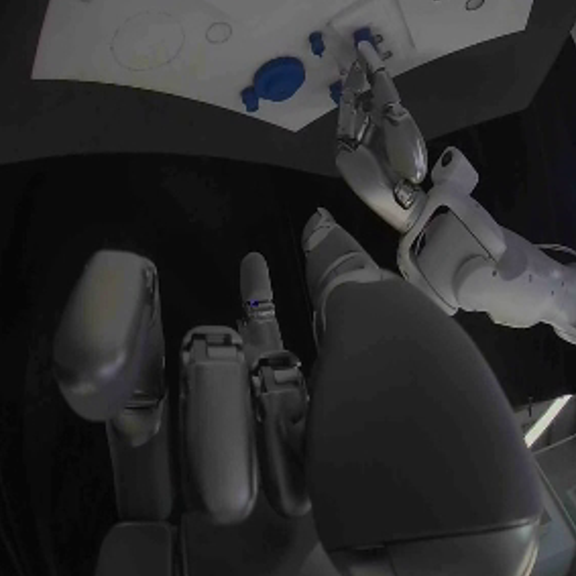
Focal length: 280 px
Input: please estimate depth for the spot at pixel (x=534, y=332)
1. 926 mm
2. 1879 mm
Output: 1. 926 mm
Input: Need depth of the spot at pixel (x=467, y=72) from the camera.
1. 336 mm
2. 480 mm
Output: 1. 336 mm
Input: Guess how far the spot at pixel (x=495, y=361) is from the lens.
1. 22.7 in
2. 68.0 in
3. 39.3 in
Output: 3. 39.3 in
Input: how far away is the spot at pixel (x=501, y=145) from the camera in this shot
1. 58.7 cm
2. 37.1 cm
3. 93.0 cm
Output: 3. 93.0 cm
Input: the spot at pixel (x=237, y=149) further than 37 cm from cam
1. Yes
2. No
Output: 1. Yes
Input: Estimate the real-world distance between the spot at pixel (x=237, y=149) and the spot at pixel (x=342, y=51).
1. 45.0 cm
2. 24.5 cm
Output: 2. 24.5 cm
